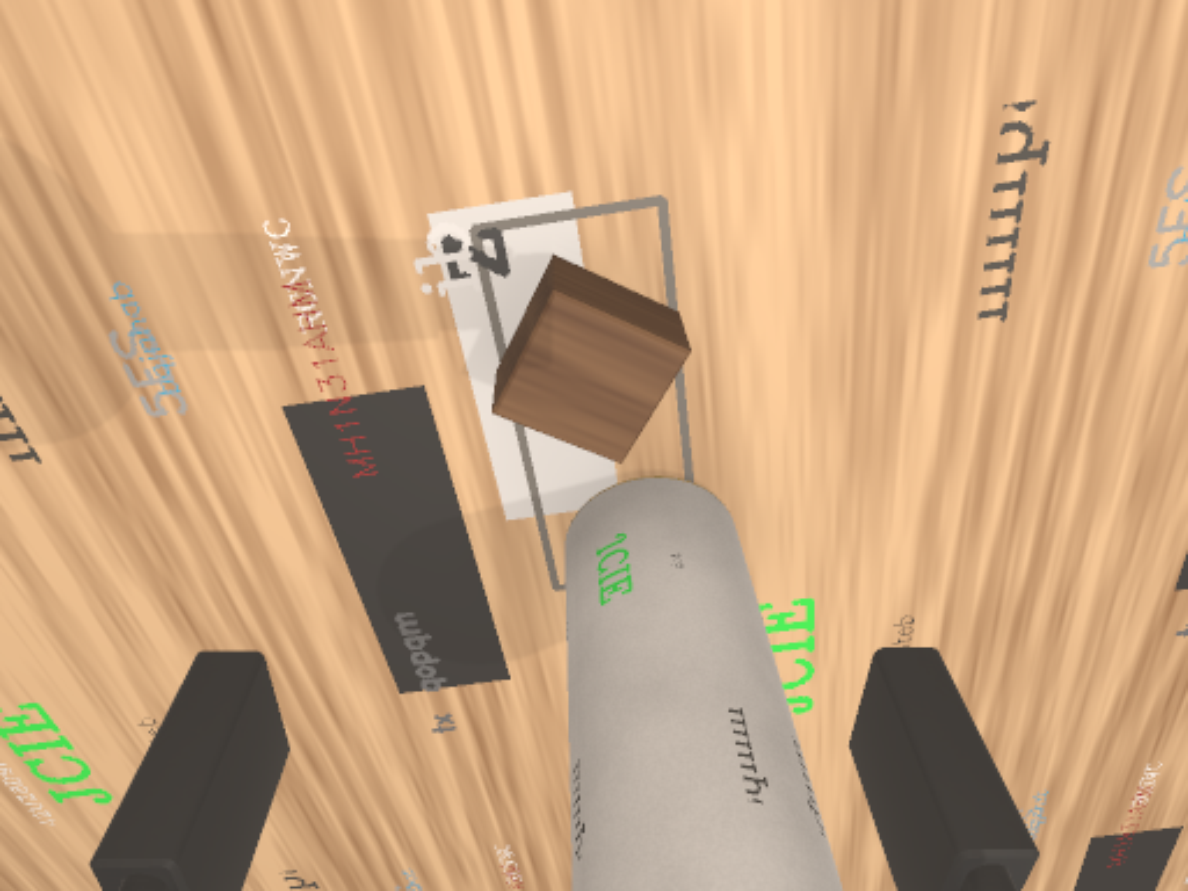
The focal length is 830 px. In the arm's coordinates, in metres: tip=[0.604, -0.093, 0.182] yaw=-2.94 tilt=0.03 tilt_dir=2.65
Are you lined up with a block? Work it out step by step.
Block: pixel (590, 360)
Spot straight below the gripper: (561, 314)
Gap right in the image ≈ 0.007 m
Gap up in the image ≈ -0.012 m
Image right, in the arm's axes = (cos(yaw), sin(yaw)) = (cos(-2.94), sin(-2.94)) = (-0.980, -0.200)
Image up, in the arm's axes = (-sin(yaw), cos(yaw)) = (0.200, -0.980)
Move = gap right * image right + gap up * image up = 0.007 * (-0.980, -0.200) + (-0.012) * (0.200, -0.980) = (-0.009, 0.010) m
New position = tip + move = (0.604, -0.093) + (-0.009, 0.010) = (0.595, -0.083) m
Length of the move = sqrt((-0.009)^2 + 0.010^2) = 0.013 m
Lined up (within 0.02 m)? 0.013 < 0.02, so yes
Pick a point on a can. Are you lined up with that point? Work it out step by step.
Can: pixel (678, 706)
Spot straight below the gripper: (561, 314)
Gap right in the image ≈ 0.023 m
Gap up in the image ≈ -0.061 m
Image right, in the arm's axes = (cos(yaw), sin(yaw)) = (cos(-2.94), sin(-2.94)) = (-0.980, -0.200)
Image up, in the arm's axes = (-sin(yaw), cos(yaw)) = (0.200, -0.980)
Move = gap right * image right + gap up * image up = 0.023 * (-0.980, -0.200) + (-0.061) * (0.200, -0.980) = (-0.035, 0.055) m
New position = tip + move = (0.604, -0.093) + (-0.035, 0.055) = (0.569, -0.038) m
Length of the move = sqrt((-0.035)^2 + 0.055^2) = 0.065 m
Lined up (within 0.02 m)? 0.065 >= 0.02, so no
